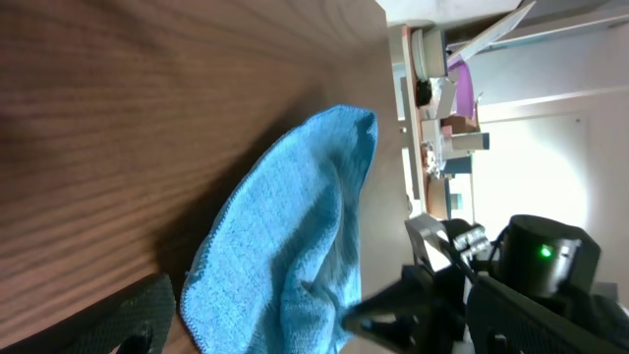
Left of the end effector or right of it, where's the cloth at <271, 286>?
I'd say left.

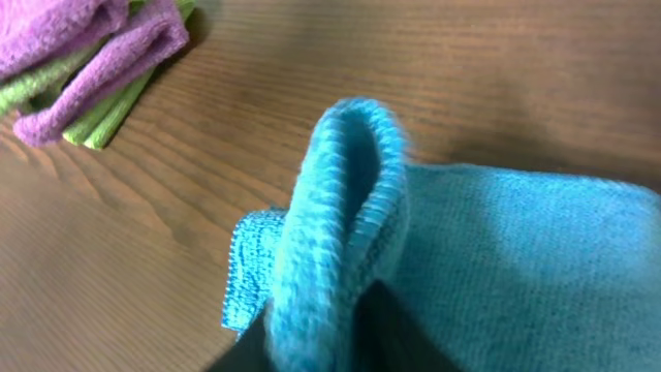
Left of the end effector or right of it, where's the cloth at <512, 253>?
I'd say right.

